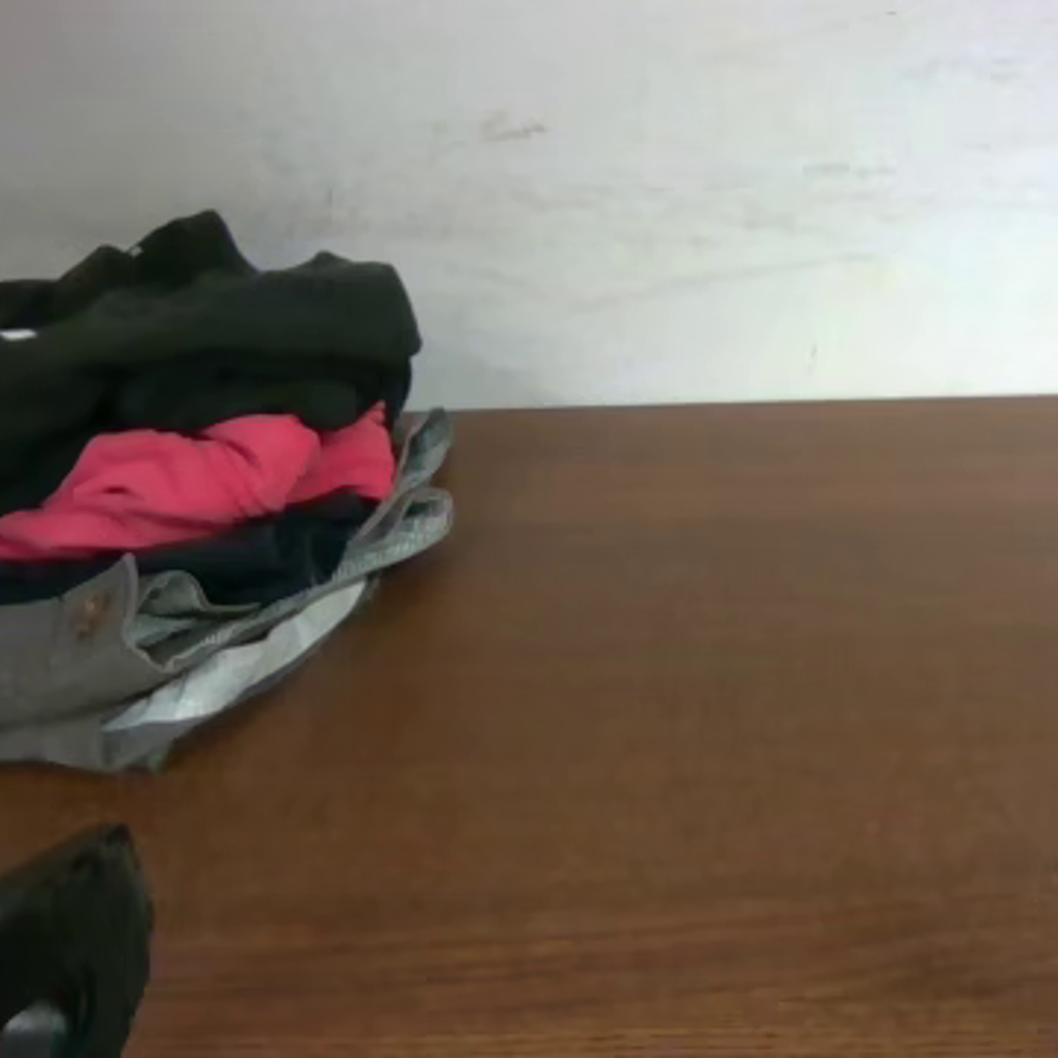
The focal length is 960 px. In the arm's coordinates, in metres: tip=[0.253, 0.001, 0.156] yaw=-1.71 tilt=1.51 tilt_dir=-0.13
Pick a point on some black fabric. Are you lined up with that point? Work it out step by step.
Black fabric: pixel (174, 339)
Spot straight below the gripper: below the picture
Gap right in the picture ≈ -0.175 m
Gap up in the picture ≈ 0.293 m
Picture right, in the arm's axes = (cos(yaw), sin(yaw)) = (cos(-1.71), sin(-1.71)) = (-0.139, -0.990)
Picture up, in the arm's axes = (-sin(yaw), cos(yaw)) = (0.990, -0.139)
Move = gap right · picture right + gap up · picture up = -0.175 · (-0.139, -0.990) + 0.293 · (0.990, -0.139) = (0.314, 0.133) m
Target = tip + move = (0.253, 0.001) + (0.314, 0.133) = (0.567, 0.134) m
Distance to move = √(0.314² + 0.133²) = 0.341 m
Lined up (within 0.02 m)? 0.341 ≥ 0.02, so no
